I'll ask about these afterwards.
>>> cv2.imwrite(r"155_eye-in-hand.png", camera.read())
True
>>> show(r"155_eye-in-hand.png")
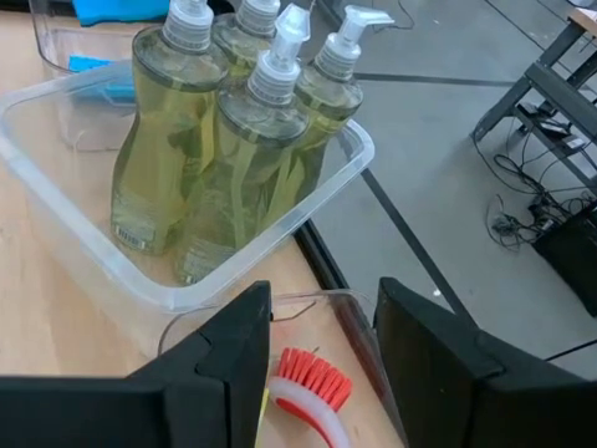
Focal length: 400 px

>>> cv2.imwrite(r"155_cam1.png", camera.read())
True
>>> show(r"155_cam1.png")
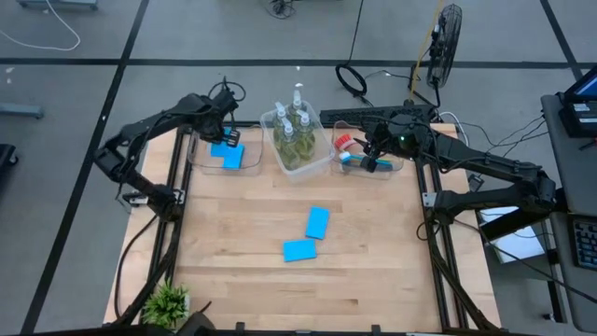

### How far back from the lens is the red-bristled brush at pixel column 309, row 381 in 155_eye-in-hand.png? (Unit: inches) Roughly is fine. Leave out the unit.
13

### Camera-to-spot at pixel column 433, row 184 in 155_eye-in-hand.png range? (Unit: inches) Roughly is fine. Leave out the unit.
86

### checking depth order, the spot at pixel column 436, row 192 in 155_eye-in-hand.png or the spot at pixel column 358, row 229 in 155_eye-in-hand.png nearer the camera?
spot at pixel column 358, row 229 in 155_eye-in-hand.png

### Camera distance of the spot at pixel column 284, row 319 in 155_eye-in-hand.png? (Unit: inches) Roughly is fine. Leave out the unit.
16

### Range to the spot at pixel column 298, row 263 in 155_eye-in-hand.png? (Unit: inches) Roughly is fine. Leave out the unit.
17

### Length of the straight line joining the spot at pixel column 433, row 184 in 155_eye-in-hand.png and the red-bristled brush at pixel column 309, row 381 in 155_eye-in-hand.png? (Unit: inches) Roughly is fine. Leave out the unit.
80

